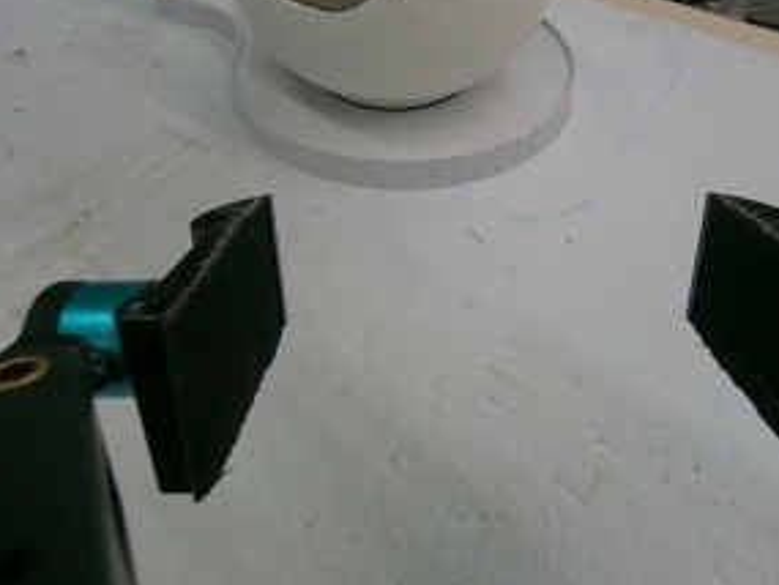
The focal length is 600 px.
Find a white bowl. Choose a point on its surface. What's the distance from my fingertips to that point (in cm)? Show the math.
Where the fingertips would meet: pixel (486, 299), depth: about 11.2 cm
White bowl: pixel (394, 17), depth: about 20.2 cm
Ahead = object depth - fingertip depth = 20.2 - 11.2 = 9.0 cm
Right of the fingertips: about -2.4 cm
Down from the fingertips: about -9.0 cm
Distance = sqrt(ahead^2 + right^2 + down^2) = sqrt(9.0^2 + (-2.4)^2 + (-9.0)^2) = 13.0 cm
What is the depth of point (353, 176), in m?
0.244
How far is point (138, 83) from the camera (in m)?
0.294
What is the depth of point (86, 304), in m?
0.082
